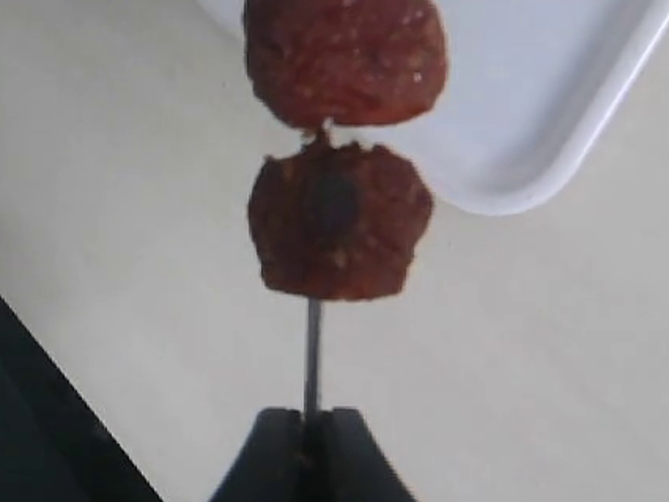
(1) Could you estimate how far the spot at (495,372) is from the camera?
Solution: 25.6cm
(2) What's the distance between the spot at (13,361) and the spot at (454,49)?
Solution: 38.6cm
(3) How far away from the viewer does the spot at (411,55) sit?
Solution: 10.3cm
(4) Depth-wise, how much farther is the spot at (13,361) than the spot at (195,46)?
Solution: 17.3cm
